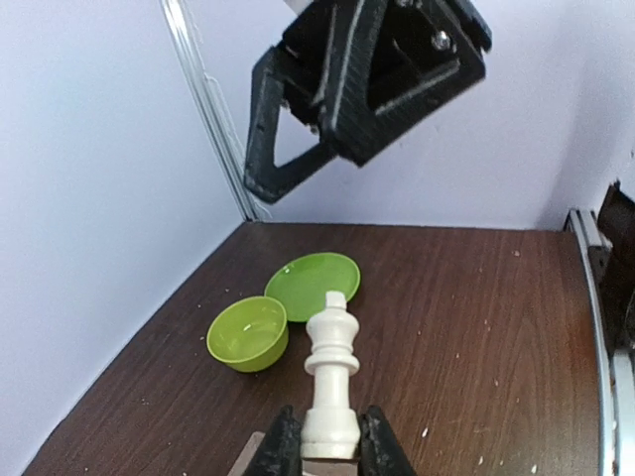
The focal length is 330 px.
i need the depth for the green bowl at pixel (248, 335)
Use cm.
45.1 cm.
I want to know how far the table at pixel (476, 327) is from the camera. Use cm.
37.5 cm.
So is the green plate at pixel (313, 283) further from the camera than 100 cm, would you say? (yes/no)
No.
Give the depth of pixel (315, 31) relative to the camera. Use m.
0.127 m.
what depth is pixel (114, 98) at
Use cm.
50.3 cm.
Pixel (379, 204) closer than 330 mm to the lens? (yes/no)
No.
